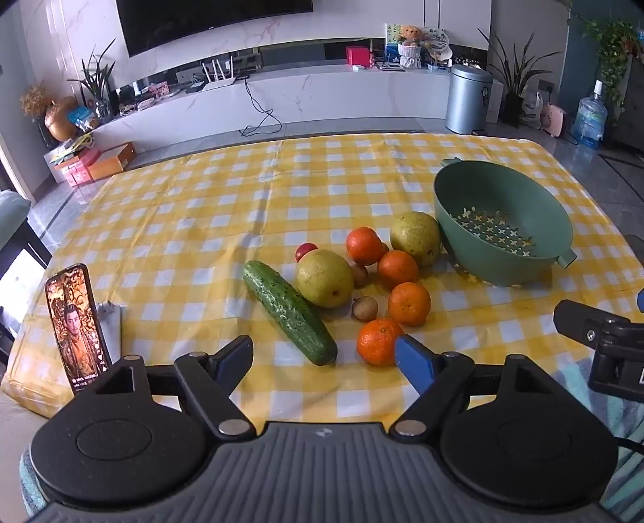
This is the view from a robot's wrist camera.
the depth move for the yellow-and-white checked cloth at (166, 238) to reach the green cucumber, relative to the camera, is closer
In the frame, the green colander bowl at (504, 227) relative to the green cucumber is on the right.
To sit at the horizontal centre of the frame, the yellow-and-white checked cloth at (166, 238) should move right.
